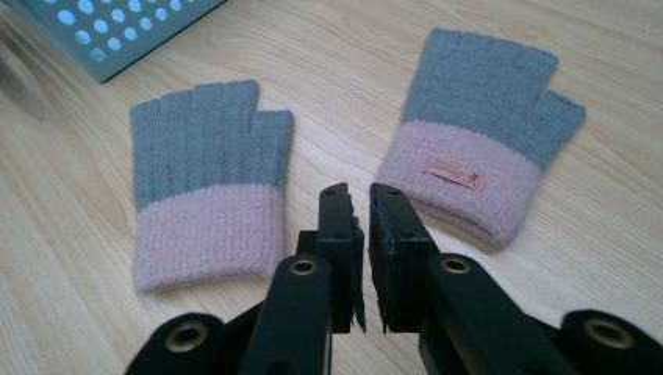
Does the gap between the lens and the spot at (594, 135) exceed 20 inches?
no
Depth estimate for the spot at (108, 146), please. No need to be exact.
The camera is 10 inches from the spot at (108, 146).
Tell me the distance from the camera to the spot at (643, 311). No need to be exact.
About 6 inches.
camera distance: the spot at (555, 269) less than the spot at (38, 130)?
yes
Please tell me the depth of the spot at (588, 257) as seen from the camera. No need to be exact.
The camera is 7 inches from the spot at (588, 257).
